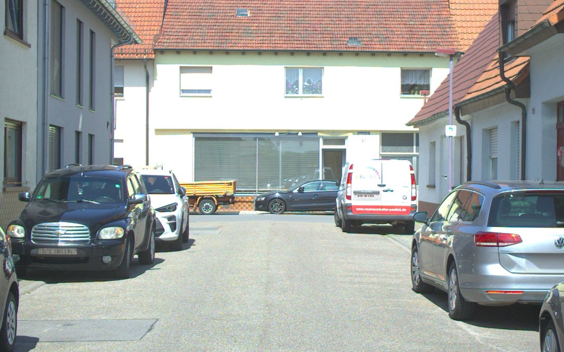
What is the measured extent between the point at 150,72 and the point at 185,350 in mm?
39250

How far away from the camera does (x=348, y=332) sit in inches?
454

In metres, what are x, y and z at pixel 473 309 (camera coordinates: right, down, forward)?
(1.96, 1.36, 12.23)

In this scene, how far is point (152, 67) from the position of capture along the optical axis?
4895cm

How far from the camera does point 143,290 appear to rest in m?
15.8

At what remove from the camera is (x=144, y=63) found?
161ft

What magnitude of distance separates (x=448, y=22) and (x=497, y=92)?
86.0 feet

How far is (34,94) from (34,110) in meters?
0.32

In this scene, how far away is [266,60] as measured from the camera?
48749 mm

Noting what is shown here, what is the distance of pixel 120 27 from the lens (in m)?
35.0

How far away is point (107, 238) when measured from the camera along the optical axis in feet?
54.5

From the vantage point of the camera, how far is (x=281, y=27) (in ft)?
166

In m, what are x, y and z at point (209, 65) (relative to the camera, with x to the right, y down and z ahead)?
(-2.94, -4.45, 48.79)

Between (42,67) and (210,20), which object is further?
(210,20)

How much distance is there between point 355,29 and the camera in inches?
1983

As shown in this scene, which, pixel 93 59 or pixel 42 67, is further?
pixel 93 59

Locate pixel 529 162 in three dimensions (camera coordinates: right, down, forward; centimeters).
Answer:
(491, -27, 2371)

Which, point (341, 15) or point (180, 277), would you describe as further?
point (341, 15)

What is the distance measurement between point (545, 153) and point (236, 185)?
25.1 meters

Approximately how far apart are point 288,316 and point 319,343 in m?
1.82

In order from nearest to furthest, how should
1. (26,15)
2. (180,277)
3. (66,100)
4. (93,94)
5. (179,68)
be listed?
(180,277) → (26,15) → (66,100) → (93,94) → (179,68)

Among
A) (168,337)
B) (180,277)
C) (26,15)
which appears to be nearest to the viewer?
(168,337)

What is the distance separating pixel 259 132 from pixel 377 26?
22.7ft
